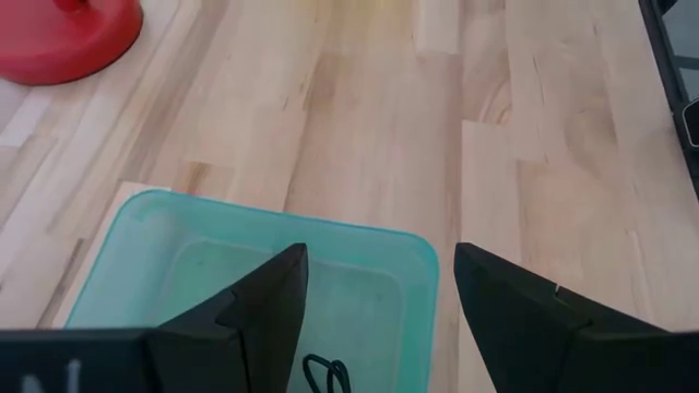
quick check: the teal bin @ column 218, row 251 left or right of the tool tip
Left.
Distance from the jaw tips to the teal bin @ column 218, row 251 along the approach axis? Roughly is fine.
0.14 m.
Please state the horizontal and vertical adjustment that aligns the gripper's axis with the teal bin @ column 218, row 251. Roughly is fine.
Left: 0.11 m, down: 0.07 m.
